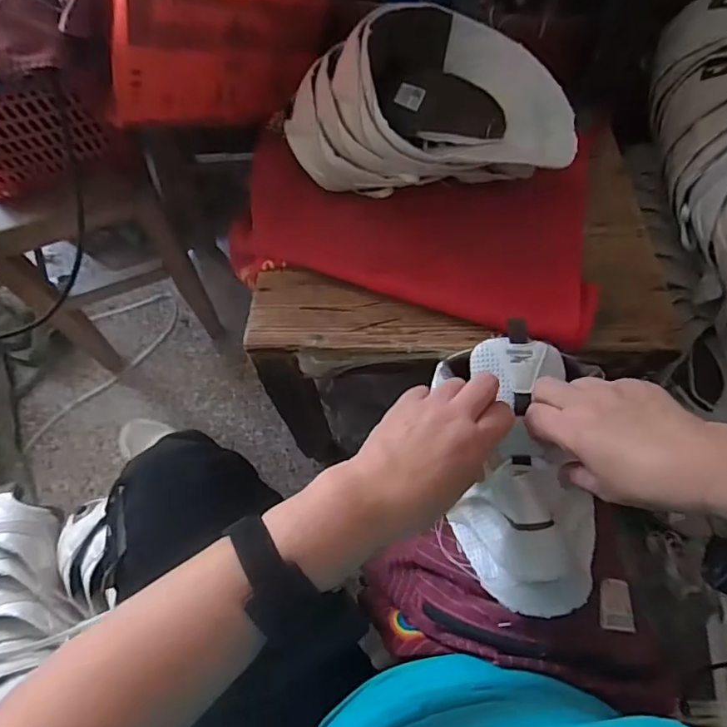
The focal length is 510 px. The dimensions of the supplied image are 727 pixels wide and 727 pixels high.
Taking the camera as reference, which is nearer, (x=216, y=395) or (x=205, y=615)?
(x=205, y=615)

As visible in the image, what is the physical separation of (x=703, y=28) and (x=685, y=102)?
7.0cm

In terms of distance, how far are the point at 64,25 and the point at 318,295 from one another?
1.016ft

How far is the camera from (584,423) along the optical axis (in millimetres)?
334

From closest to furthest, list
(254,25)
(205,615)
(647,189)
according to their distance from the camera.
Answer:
(205,615), (254,25), (647,189)

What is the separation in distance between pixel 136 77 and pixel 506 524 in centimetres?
50.6

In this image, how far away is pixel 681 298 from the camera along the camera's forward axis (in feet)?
1.906

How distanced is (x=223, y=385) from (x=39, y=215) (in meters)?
0.417

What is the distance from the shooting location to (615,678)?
0.380 m

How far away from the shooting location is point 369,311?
512 millimetres

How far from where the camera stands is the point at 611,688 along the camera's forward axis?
1.237 ft

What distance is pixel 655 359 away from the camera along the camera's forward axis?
0.507m

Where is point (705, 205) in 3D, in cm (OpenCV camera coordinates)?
(36.5, -16.7, 51.6)

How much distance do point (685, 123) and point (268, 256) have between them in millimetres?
475

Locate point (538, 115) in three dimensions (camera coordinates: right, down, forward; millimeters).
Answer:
(172, -242, 487)

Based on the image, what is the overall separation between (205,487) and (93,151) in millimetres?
393

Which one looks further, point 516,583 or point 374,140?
point 374,140

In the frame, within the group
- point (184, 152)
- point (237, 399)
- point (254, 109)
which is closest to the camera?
point (254, 109)

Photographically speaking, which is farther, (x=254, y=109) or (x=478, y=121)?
(x=254, y=109)

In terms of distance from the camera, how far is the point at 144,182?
660 millimetres

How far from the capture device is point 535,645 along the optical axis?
15.64 inches

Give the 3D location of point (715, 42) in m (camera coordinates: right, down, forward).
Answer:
(0.366, -0.333, 0.501)

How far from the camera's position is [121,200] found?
632mm
